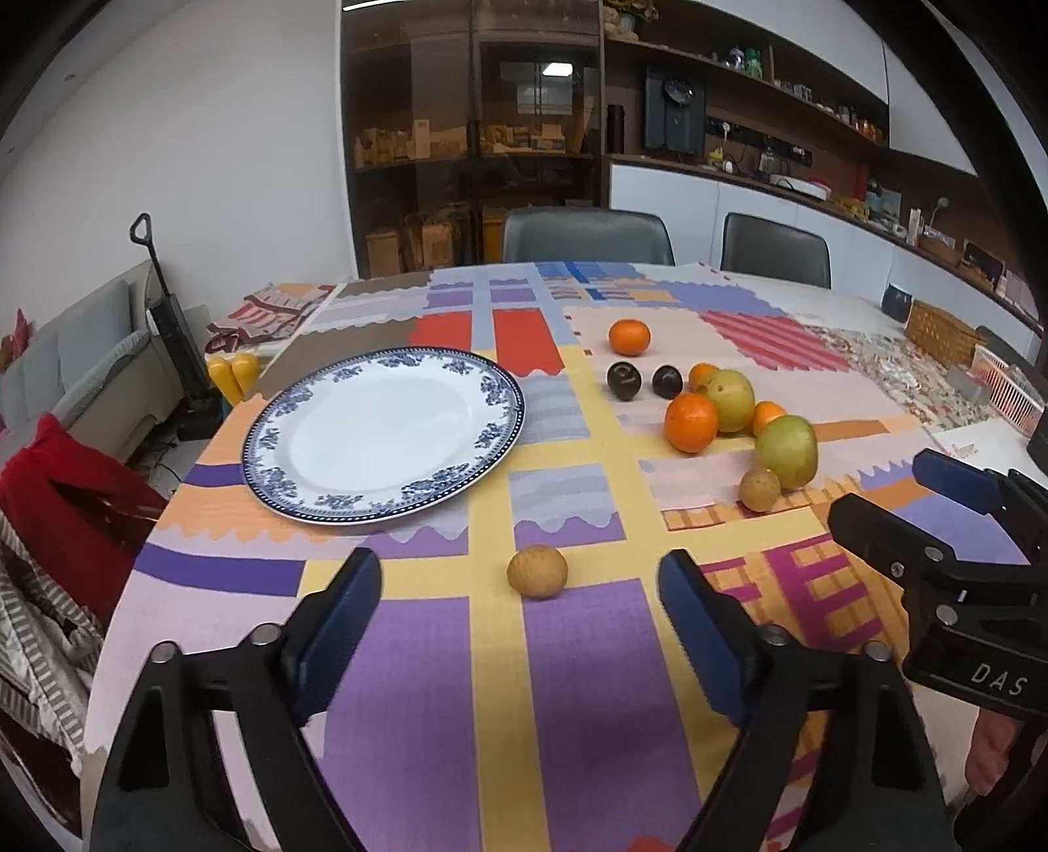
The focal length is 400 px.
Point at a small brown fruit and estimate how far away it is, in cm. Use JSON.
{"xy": [538, 571], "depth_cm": 17.5}
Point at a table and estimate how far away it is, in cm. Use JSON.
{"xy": [564, 656], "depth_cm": 15.9}
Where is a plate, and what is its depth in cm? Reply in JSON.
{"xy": [384, 432], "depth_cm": 28.2}
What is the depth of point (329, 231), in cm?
134.2
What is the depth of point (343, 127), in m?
0.876
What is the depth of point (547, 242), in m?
0.721
